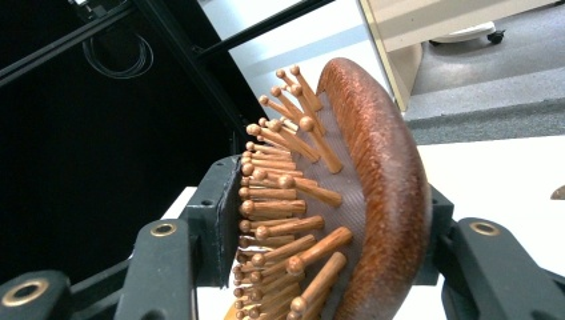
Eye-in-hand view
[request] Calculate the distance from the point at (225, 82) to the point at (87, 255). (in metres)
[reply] 0.96
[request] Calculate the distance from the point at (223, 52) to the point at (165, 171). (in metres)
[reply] 0.64
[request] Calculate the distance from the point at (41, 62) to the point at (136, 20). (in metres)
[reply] 0.44
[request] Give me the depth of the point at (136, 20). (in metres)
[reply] 1.29
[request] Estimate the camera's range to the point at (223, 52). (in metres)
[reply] 1.26
